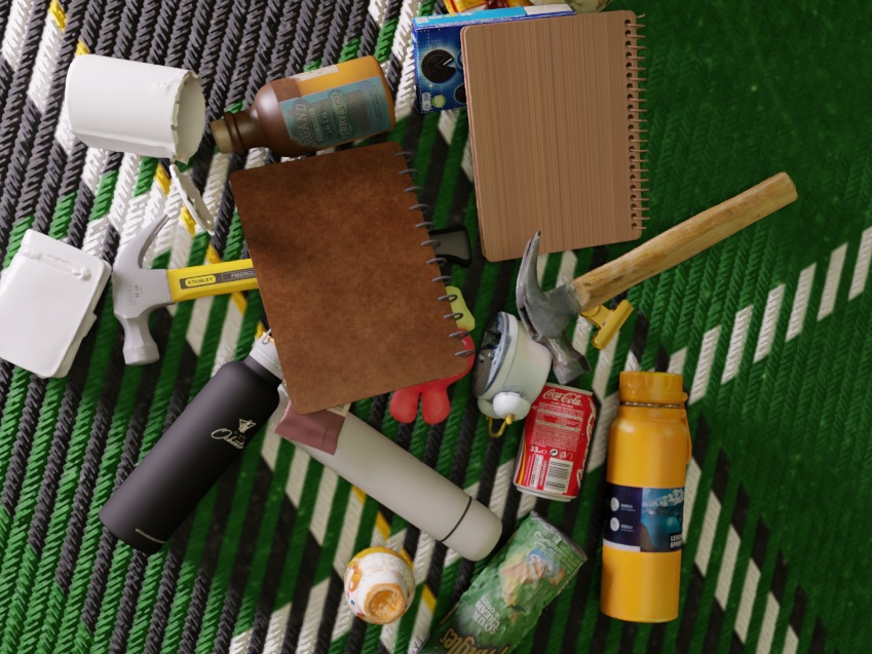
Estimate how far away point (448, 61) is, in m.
0.856
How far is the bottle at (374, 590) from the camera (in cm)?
83.8
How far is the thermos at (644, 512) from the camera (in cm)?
91.2
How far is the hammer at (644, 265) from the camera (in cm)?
89.4
